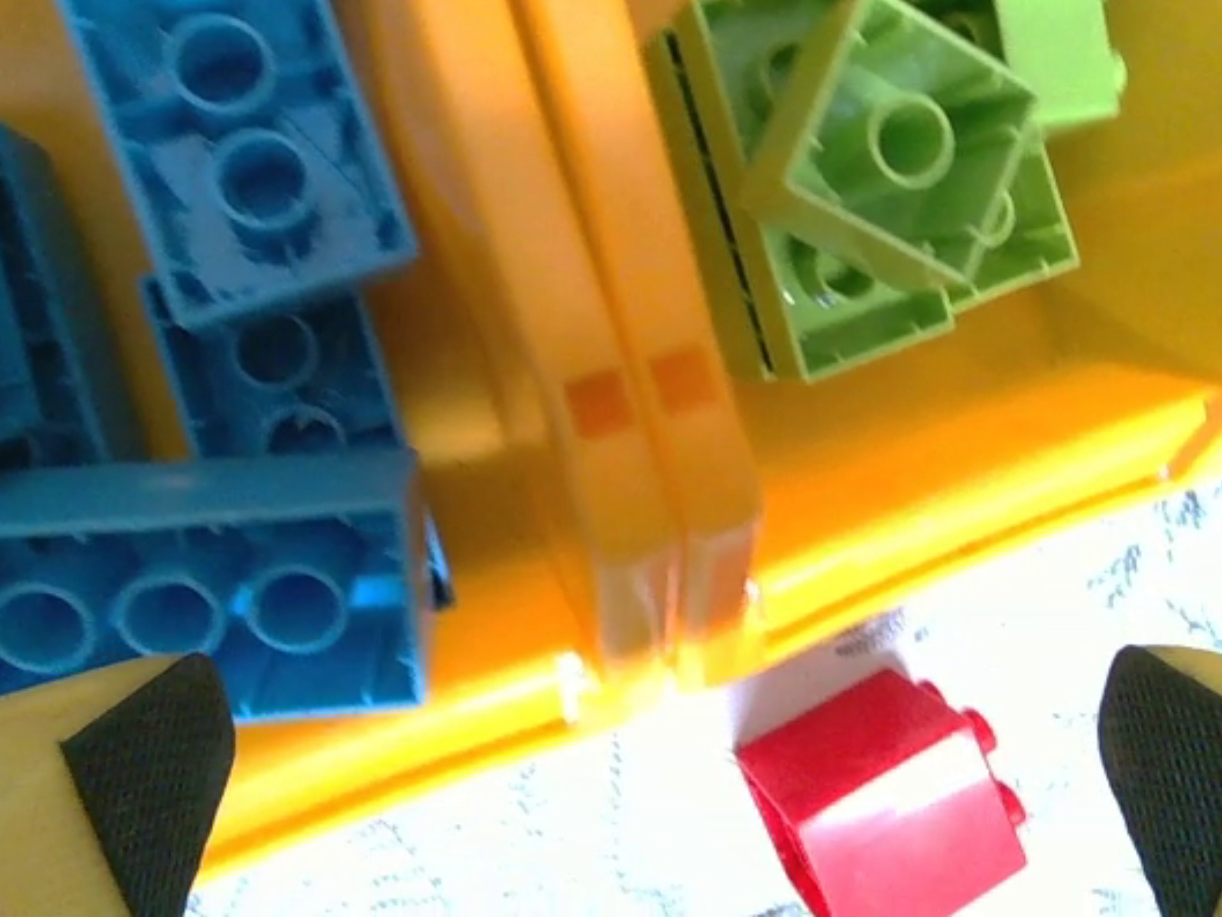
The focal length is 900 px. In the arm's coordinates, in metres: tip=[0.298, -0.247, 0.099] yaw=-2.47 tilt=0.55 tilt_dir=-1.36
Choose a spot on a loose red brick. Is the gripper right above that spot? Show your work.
Loose red brick: at (881, 802)
Where the gripper would land: (613, 635)
Offset right in the picture ~ 0.055 m
Offset up in the picture ~ -0.043 m
Picture right, in the arm's axes = (cos(yaw), sin(yaw)) = (cos(-2.47), sin(-2.47)) = (-0.783, -0.622)
Picture up, in the arm's axes = (-sin(yaw), cos(yaw)) = (0.622, -0.783)
Move = offset right * picture right + offset up * picture up = 0.055 * (-0.783, -0.622) + (-0.043) * (0.622, -0.783) = (-0.070, -0.001) m
Goal = tip + move = (0.298, -0.247) + (-0.070, -0.001) = (0.228, -0.248) m
Distance to move = sqrt((-0.070)**2 + (-0.001)**2) = 0.070 m
Lined up (within 0.02 m)? 0.070 >= 0.02, so no
